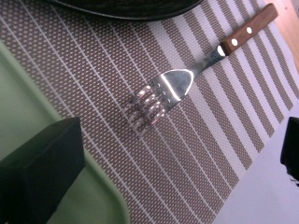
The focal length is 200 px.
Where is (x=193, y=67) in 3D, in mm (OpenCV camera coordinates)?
(34, -34, 154)

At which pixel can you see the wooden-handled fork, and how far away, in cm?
(190, 78), 15.2 cm

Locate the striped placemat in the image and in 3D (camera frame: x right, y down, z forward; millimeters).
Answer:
[105, 74], at (-26, -23, 125)

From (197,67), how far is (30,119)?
0.378ft

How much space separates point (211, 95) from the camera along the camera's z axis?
0.529ft

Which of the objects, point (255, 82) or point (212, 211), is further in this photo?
point (255, 82)

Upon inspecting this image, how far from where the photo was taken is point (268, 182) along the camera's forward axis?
0.184 meters

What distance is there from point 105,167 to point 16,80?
6.3 cm

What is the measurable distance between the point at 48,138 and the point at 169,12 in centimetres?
9.7

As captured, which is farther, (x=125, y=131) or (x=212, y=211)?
(x=212, y=211)

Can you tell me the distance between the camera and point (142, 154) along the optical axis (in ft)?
0.428

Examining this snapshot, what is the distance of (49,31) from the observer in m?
0.113

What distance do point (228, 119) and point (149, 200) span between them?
0.091 m

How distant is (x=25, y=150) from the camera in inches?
2.50

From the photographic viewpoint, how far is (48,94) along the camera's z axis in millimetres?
110

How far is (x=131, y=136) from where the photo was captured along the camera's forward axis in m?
0.129

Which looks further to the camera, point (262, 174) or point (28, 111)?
point (262, 174)

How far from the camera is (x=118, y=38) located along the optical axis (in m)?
0.130

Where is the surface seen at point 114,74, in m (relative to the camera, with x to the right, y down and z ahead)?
(-0.021, -0.023, 0.127)
